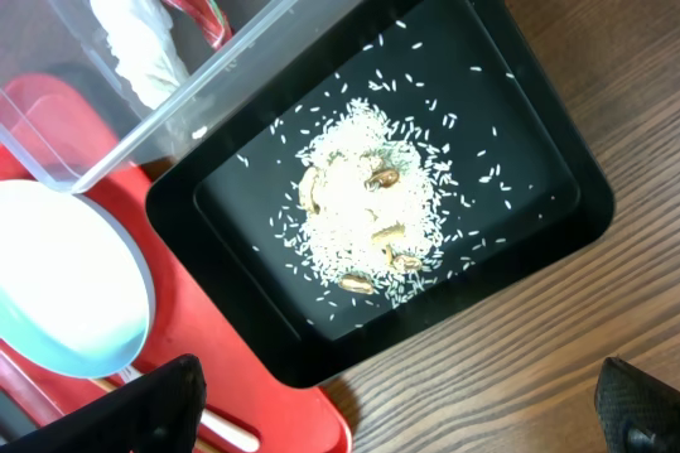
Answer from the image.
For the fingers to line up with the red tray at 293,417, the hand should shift 0.098 metres to the left.
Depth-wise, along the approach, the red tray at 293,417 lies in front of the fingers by 0.192 metres.
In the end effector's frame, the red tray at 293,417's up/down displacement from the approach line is 0.241 metres down.
